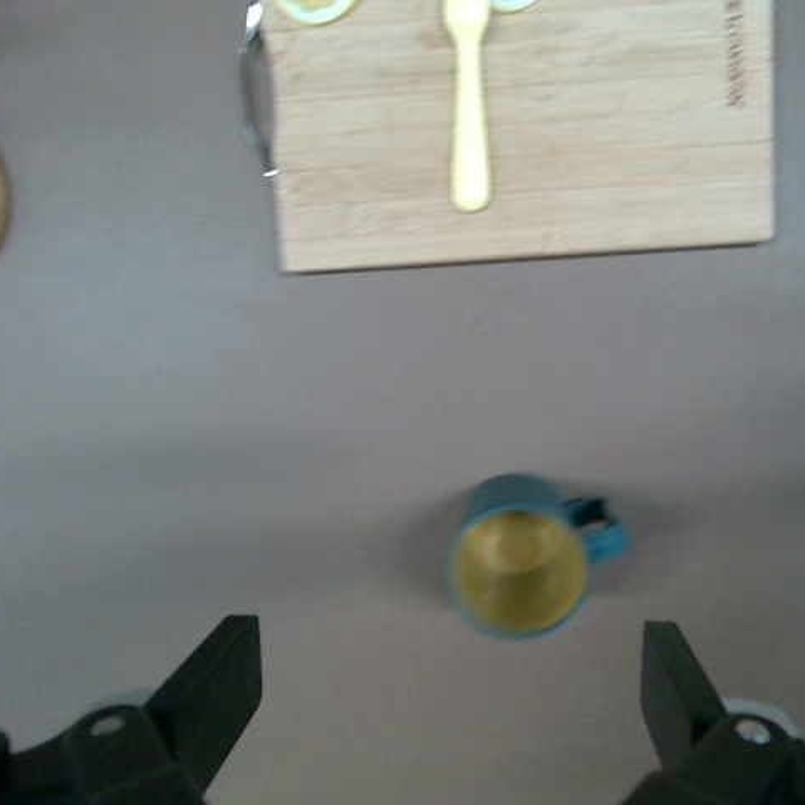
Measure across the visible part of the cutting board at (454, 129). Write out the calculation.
Real size ~ 32.6 cm
Opposite edges: (274, 139), (770, 112)
Size in the image = sqrt((770 - 274)**2 + (139 - 112)**2) = 497 px
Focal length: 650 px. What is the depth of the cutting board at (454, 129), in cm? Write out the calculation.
Depth = focal length * real size / size in the image = 650 * 32.6 / 497 = 42.6 cm
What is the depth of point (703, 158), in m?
0.425
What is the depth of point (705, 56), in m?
0.417
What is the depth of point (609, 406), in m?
0.462
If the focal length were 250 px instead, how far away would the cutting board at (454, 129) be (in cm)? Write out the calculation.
Depth = focal length * real size / size in the image = 250 * 32.6 / 497 = 16.4 cm
